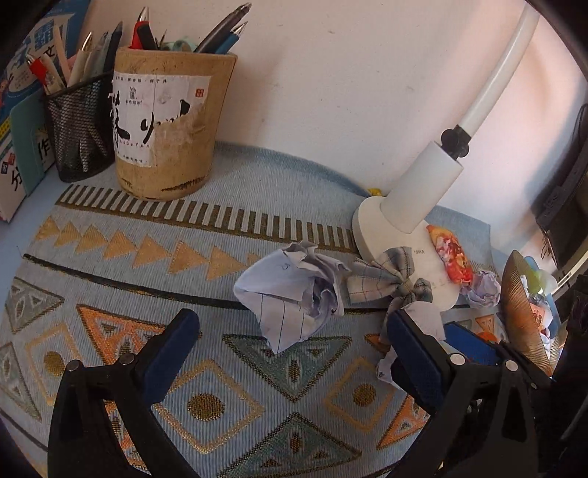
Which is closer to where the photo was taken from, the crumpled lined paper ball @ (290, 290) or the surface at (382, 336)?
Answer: The crumpled lined paper ball @ (290, 290)
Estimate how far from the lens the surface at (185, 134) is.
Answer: 13 cm
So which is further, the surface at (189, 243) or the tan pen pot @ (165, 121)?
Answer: The surface at (189, 243)
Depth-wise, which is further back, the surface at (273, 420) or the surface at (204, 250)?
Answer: The surface at (204, 250)
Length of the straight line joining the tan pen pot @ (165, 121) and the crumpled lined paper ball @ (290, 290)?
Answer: 13 cm
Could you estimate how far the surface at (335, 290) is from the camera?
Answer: 12 cm
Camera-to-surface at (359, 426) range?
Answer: 11 cm
